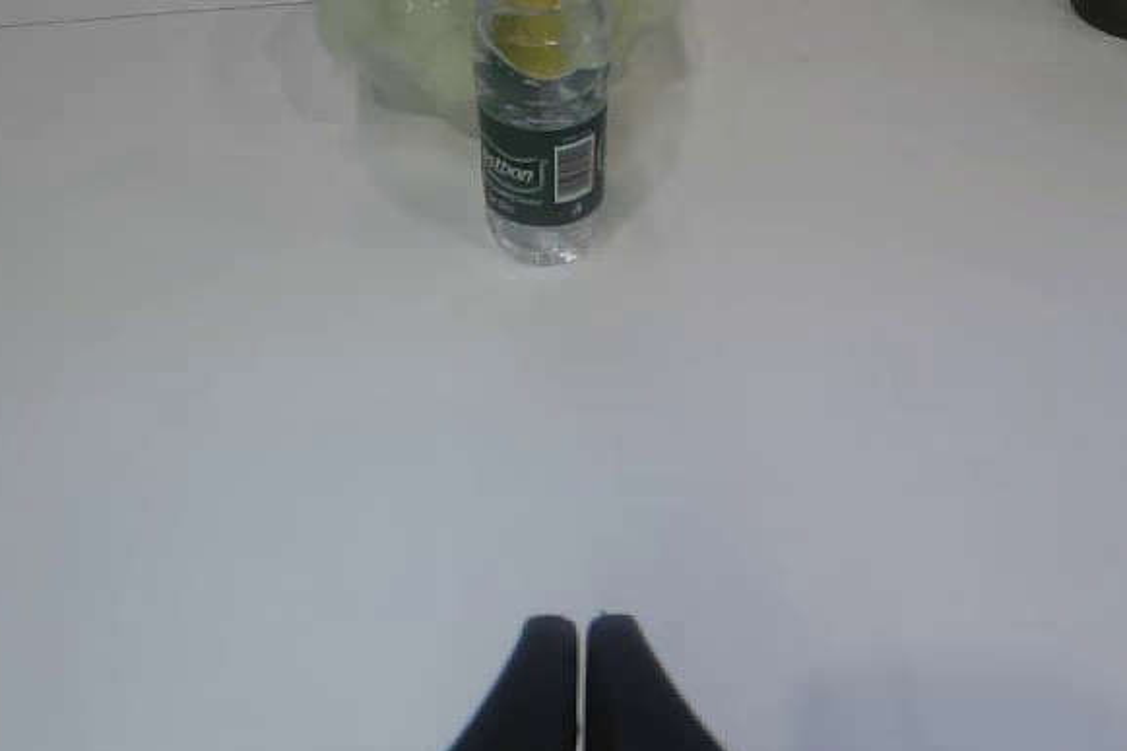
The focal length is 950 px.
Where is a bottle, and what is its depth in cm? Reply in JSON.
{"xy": [542, 49], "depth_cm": 38.2}
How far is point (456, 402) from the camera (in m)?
0.426
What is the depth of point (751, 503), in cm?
39.4
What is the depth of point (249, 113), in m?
0.557
